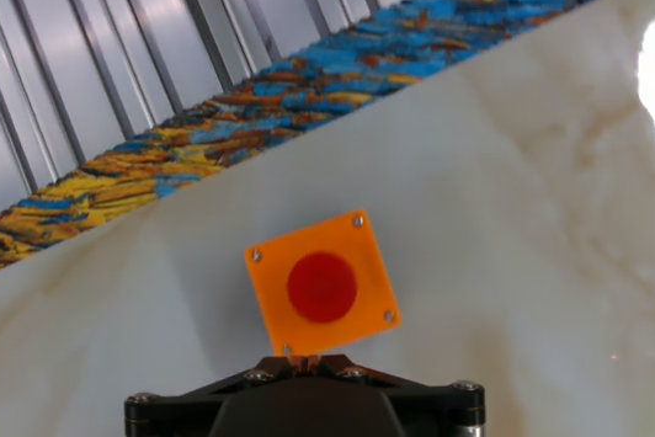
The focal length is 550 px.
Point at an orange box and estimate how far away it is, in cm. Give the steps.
Pixel: (319, 276)
Edges: (261, 307), (384, 266)
Size in the image = √((384 − 261)² + (307 − 266)²) = 130 px
Physical size ≈ 7.8 cm
Depth = focal length × physical size ÷ size in the image = 550 × 7.8 ÷ 130 = 33.0 cm
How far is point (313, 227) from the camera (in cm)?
33.6
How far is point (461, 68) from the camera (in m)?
0.402
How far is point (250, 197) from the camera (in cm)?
40.2
